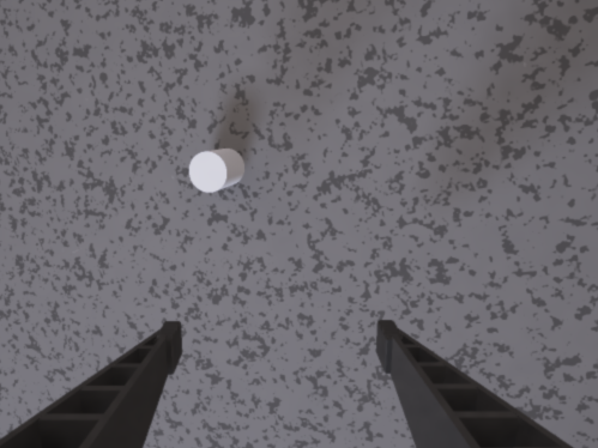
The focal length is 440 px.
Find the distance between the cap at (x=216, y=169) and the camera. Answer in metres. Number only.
0.197

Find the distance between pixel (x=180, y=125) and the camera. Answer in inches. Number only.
8.7

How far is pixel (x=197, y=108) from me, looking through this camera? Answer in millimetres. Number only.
217

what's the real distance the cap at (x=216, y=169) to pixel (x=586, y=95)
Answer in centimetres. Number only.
15.5

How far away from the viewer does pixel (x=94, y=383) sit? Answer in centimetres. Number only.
12.2

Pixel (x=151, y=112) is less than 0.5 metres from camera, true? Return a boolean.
true

